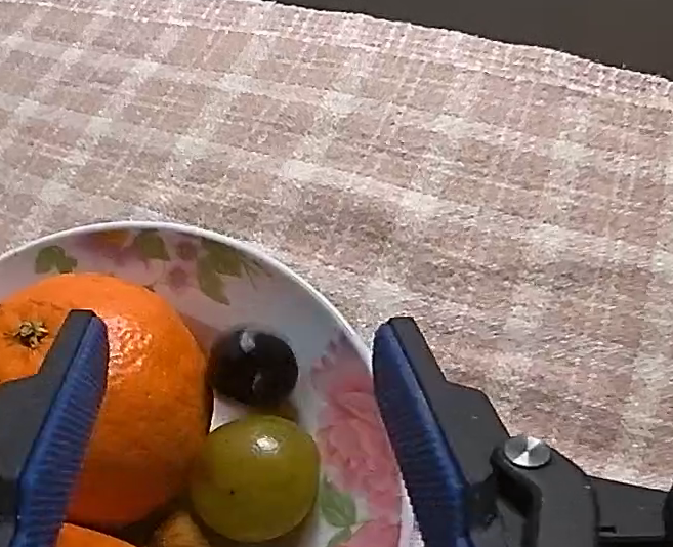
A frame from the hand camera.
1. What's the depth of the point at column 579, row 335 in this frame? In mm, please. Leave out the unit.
197
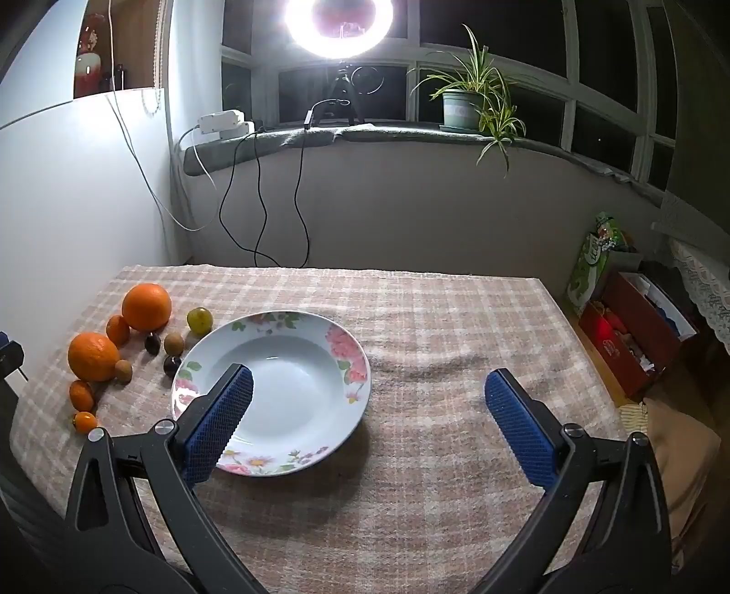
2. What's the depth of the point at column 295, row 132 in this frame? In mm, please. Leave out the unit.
556
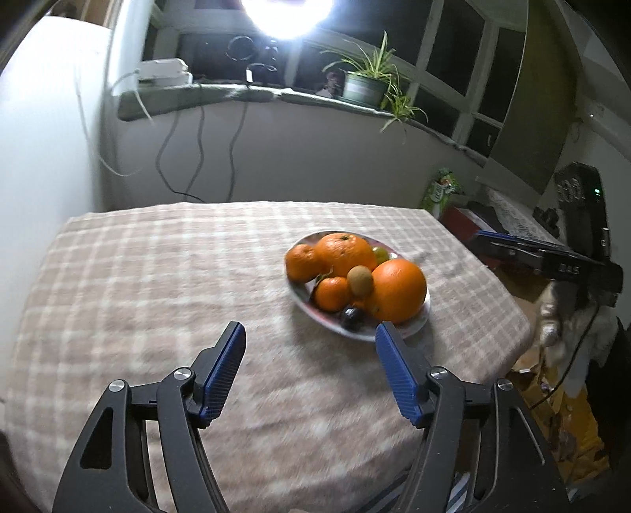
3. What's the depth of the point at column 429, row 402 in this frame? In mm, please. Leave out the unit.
65
